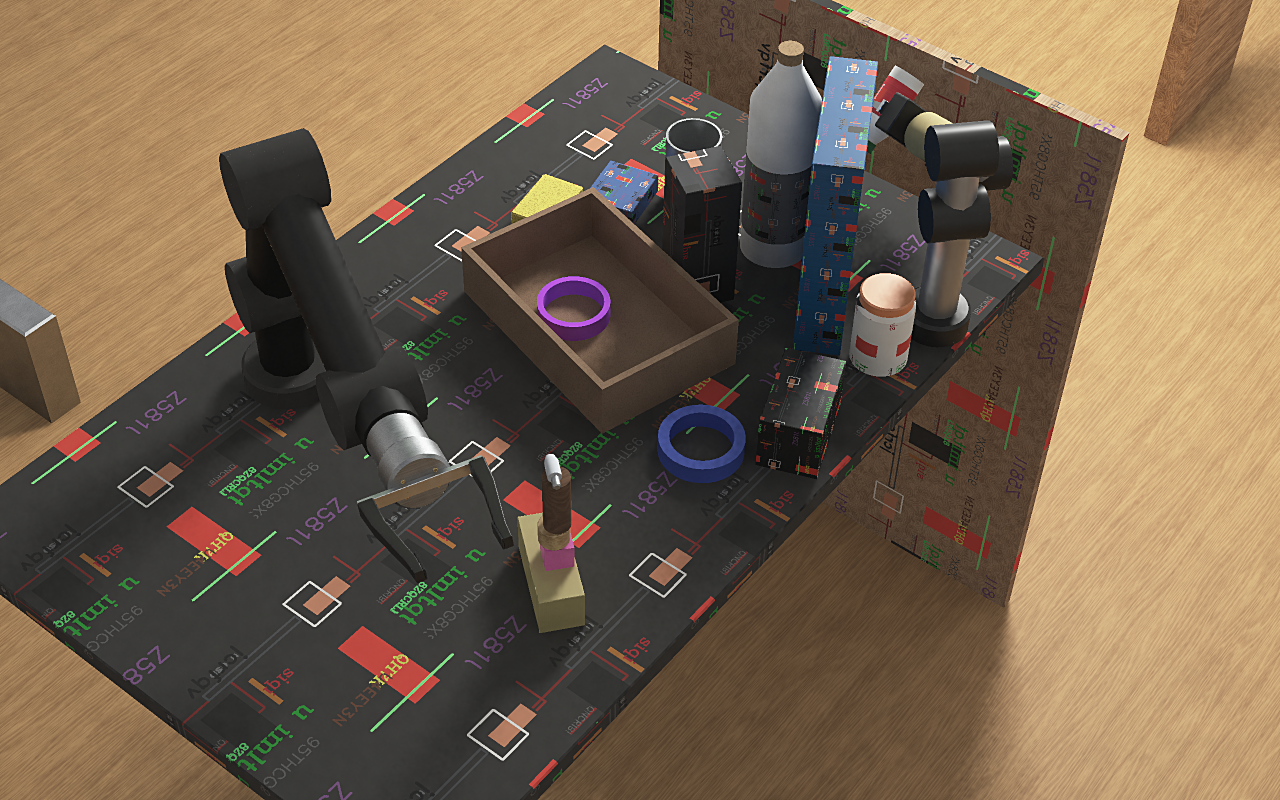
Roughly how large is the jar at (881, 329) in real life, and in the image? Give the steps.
Actual span ~ 12.6 cm
Edge pixels: (874, 375), (891, 274)
Span in the image = sqrt((891 - 874)**2 + (375 - 274)**2) = 102 px
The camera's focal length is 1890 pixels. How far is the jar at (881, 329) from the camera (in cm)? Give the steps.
Depth = focal length * actual span / span in the image = 1890 * 12.6 / 102 = 233.5 cm
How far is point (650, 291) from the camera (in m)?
2.39
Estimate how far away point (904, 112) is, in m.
2.38
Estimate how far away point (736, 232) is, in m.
2.31
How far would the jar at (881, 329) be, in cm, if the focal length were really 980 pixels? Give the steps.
Depth = focal length * actual span / span in the image = 980 * 12.6 / 102 = 121.1 cm
